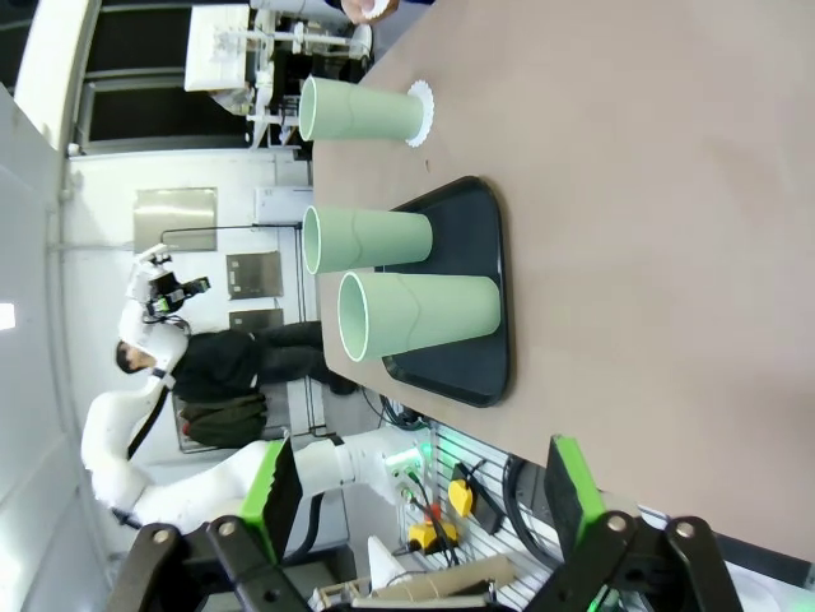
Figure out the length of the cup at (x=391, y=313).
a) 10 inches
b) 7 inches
b
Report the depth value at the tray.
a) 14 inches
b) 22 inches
b
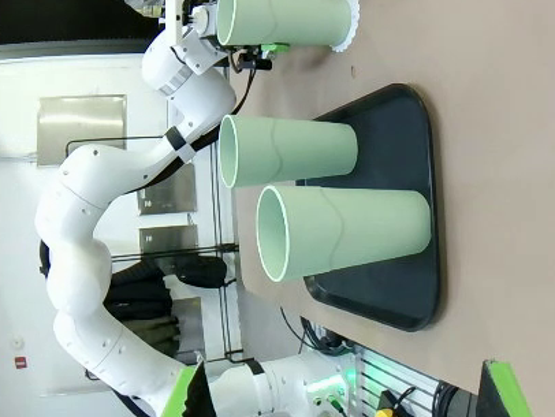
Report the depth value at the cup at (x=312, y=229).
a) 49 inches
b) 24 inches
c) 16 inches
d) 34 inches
c
